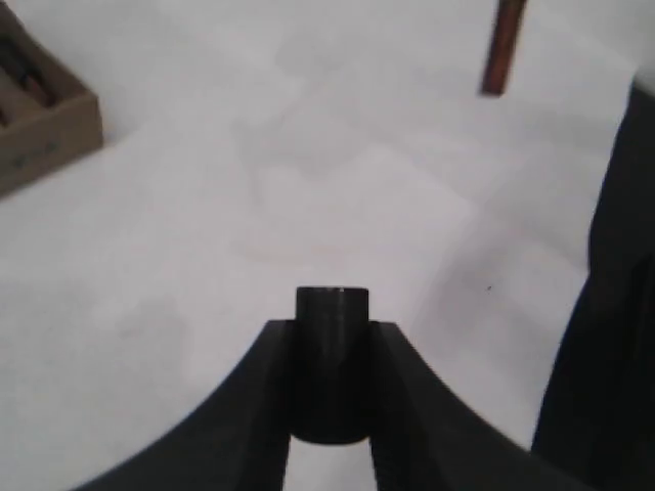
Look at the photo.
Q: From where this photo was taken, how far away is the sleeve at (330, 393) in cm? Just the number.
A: 10.3
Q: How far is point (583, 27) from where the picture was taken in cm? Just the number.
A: 58.1
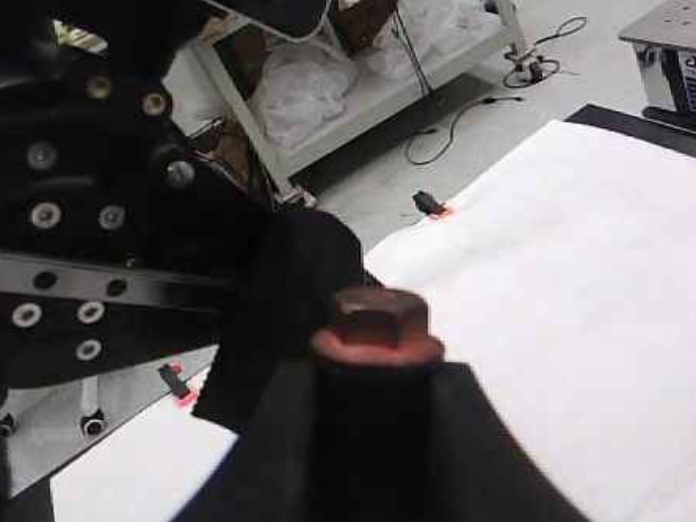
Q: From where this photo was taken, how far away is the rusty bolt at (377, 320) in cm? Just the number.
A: 10.8
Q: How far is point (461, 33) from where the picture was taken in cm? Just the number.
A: 253.5
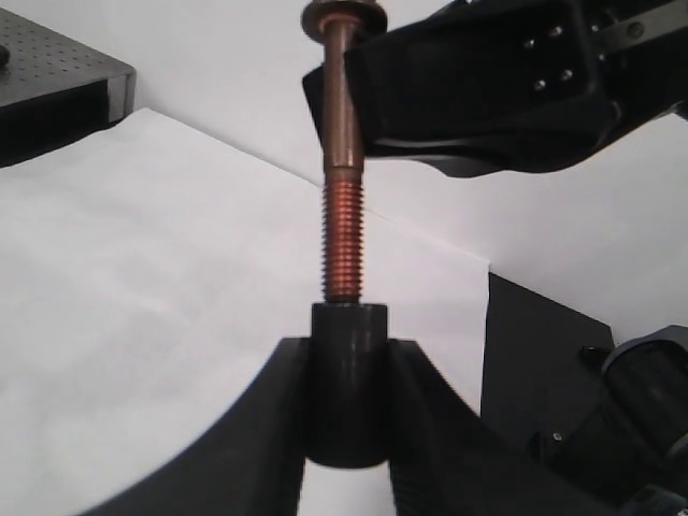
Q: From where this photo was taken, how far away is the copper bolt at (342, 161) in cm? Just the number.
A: 11.9
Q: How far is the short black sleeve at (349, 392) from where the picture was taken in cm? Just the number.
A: 10.4
